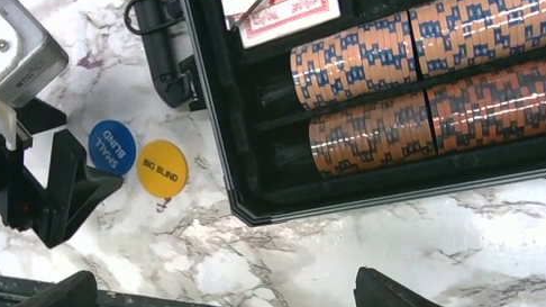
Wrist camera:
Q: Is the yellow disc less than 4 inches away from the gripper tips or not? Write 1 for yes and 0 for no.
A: 0
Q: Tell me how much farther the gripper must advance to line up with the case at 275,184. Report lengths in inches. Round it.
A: 5
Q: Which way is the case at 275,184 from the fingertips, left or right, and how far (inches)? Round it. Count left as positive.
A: -1
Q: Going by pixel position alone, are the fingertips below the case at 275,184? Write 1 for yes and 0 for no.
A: 1
